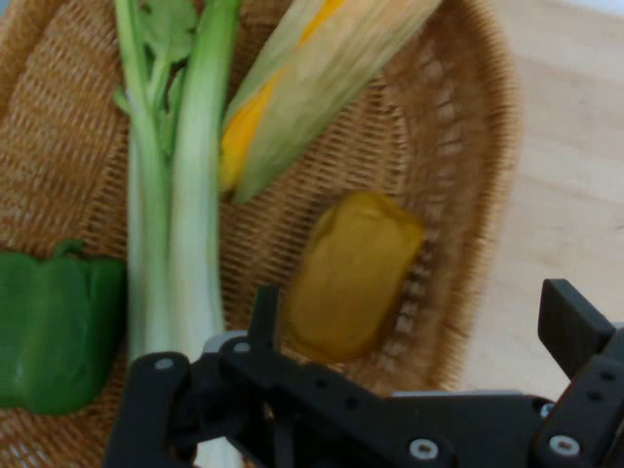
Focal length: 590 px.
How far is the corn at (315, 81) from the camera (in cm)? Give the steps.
Real size ≈ 4.8 cm
Edge pixels: (269, 39), (342, 106)
Apparent size = √((342 - 269)² + (106 - 39)²) = 99 px
Distance = focal length · real size / apparent size = 590 · 4.8 / 99 = 28.6 cm
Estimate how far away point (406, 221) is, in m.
0.29
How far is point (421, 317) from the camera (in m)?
0.29
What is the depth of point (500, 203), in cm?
27.3
